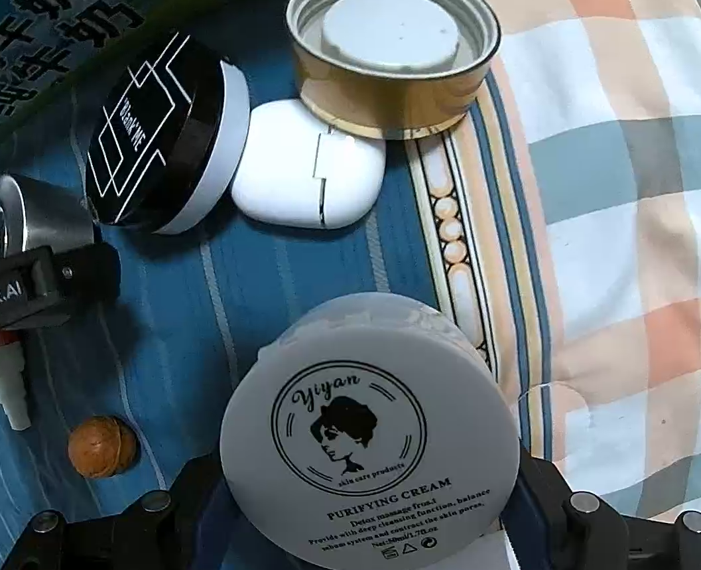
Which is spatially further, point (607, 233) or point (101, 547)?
point (607, 233)

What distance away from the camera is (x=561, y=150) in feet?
0.401

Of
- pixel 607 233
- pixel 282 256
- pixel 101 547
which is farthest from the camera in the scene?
pixel 282 256

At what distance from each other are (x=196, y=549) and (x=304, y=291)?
102mm

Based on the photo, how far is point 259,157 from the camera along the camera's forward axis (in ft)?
0.439

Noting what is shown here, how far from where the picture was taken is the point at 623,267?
122 millimetres

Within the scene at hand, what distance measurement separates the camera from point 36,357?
191mm

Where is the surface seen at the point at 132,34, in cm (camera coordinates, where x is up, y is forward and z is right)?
(11.8, 14.4, -10.3)

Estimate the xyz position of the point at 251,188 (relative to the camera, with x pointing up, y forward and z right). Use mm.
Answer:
(34, 136, -34)

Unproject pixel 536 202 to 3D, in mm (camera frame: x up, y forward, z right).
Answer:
(29, 127, 63)

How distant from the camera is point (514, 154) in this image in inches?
5.01

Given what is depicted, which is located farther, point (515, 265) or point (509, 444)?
point (515, 265)

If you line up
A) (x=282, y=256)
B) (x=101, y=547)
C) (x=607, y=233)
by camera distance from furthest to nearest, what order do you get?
(x=282, y=256) > (x=607, y=233) > (x=101, y=547)

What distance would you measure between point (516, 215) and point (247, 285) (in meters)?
0.102

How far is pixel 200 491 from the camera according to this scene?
7.4 centimetres

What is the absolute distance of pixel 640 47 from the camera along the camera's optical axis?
108mm

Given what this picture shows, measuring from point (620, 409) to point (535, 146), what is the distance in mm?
103

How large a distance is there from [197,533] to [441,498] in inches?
2.05

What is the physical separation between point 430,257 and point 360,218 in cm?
2.8

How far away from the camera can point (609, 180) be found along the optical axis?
0.391ft

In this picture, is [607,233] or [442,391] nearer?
[442,391]

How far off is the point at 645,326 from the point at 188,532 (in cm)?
15.5

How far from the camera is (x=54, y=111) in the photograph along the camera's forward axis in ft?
0.547
